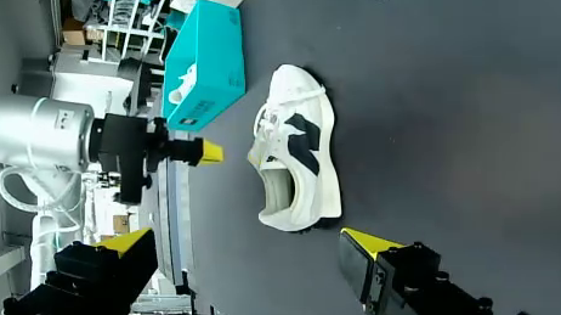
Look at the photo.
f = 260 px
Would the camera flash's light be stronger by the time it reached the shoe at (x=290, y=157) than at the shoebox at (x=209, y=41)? Yes.
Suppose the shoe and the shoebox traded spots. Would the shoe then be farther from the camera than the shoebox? Yes.
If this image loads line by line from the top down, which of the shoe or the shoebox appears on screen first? The shoebox.
